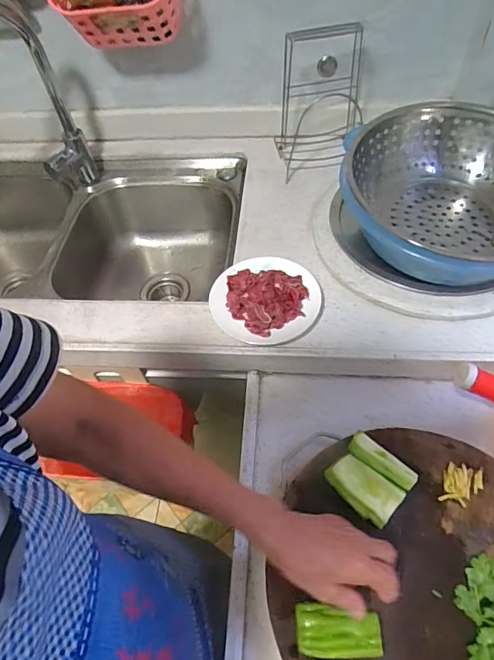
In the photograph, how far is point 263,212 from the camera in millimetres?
790

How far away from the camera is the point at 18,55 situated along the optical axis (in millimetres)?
824

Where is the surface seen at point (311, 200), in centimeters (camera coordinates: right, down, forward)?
(11.9, -23.8, 78.9)

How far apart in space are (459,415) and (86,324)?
56.2 centimetres

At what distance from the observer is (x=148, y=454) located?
36.0cm

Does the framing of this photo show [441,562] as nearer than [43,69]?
Yes

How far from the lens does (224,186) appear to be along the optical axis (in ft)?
2.984

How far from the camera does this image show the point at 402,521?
480mm

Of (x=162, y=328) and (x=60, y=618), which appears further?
(x=162, y=328)

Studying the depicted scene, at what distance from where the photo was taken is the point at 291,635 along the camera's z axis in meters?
0.418

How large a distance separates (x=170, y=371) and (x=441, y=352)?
398mm

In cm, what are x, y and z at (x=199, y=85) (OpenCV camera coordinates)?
(-9.7, -49.8, 87.4)

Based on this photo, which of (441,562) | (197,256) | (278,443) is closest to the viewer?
(441,562)

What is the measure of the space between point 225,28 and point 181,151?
0.790ft

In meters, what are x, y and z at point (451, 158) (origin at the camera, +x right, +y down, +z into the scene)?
(0.339, -0.284, 0.709)

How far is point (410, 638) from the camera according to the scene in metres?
0.415

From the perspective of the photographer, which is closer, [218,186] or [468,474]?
[468,474]

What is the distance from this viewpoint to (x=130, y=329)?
0.659 m

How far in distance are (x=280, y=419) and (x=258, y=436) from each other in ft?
0.126

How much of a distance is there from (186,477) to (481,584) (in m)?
0.318

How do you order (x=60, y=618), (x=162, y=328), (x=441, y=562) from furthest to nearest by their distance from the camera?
(x=162, y=328) → (x=441, y=562) → (x=60, y=618)

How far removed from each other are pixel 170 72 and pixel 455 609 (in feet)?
3.166

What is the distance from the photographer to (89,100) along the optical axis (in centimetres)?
91.2
